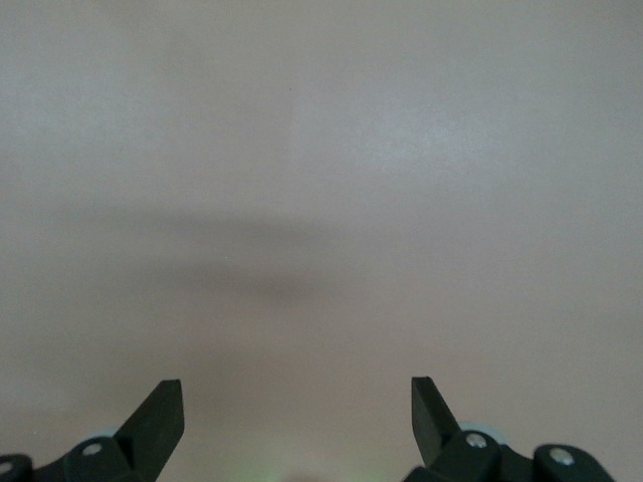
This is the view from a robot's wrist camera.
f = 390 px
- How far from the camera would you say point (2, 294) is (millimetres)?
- 652 millimetres
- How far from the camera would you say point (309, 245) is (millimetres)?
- 610 millimetres
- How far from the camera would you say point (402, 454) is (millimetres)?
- 656 millimetres
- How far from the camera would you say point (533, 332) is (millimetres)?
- 608 millimetres
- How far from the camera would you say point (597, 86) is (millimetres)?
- 541 millimetres
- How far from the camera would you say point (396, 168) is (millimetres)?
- 580 millimetres
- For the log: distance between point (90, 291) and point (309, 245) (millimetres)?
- 374 millimetres
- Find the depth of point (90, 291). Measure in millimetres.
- 640 millimetres
